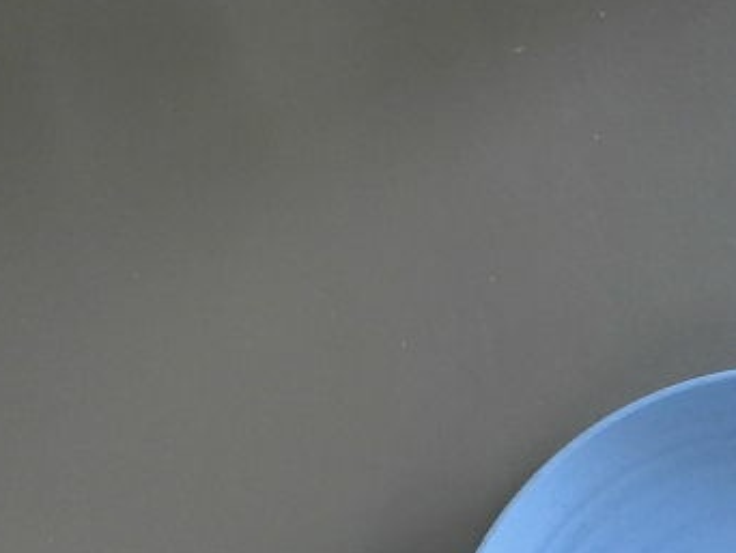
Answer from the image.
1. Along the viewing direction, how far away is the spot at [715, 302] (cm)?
32.9 centimetres
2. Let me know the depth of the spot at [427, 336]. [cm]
32.9 centimetres
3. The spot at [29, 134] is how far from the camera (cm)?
34.2 centimetres
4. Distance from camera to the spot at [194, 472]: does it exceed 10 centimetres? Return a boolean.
true
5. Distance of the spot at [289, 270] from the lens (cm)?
33.4 centimetres
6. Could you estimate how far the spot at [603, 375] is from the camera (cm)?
32.7 centimetres
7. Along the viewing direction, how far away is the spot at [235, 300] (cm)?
33.3 centimetres
